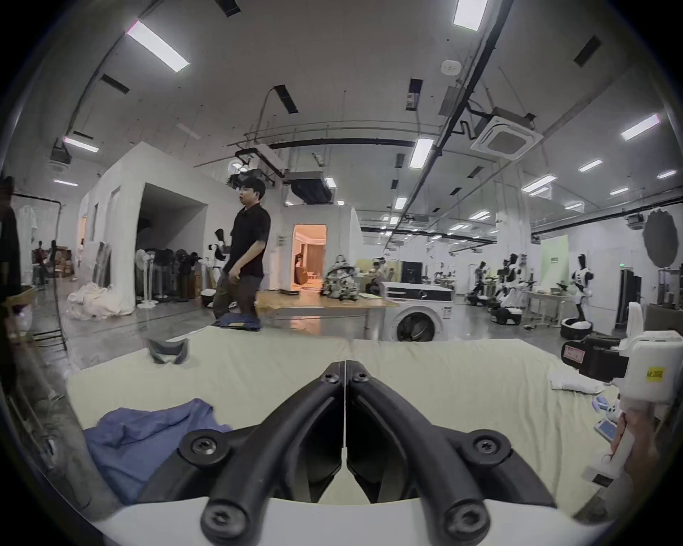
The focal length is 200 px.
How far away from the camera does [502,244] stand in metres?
5.42

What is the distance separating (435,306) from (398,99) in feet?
16.91

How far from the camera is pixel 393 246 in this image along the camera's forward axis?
8.16 m

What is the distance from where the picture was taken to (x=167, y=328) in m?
2.12

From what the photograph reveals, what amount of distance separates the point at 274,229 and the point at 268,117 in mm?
3646

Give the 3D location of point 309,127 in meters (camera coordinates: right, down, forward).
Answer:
(-0.972, -4.413, 5.054)

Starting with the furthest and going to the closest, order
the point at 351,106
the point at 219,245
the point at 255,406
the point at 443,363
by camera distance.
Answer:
the point at 351,106
the point at 219,245
the point at 443,363
the point at 255,406

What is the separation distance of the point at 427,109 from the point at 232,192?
591.1 cm

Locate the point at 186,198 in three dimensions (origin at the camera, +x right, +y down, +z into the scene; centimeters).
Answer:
(-366.7, -178.3, 367.3)

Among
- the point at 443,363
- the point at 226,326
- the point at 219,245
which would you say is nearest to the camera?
the point at 443,363

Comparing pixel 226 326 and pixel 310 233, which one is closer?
pixel 226 326

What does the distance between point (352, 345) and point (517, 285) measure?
4.31 meters

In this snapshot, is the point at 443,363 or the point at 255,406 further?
the point at 443,363

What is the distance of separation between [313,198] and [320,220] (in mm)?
790

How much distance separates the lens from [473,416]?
41.9 cm

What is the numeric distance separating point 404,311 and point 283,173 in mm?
5587

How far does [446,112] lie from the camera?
3.73 metres

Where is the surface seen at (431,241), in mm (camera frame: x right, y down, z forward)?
(3620, -1299, 7606)

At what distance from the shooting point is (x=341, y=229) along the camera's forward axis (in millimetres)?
6631

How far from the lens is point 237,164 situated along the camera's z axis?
528.3 cm

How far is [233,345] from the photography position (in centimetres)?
81.0

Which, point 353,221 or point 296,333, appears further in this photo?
point 353,221

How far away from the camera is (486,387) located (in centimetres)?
55.6
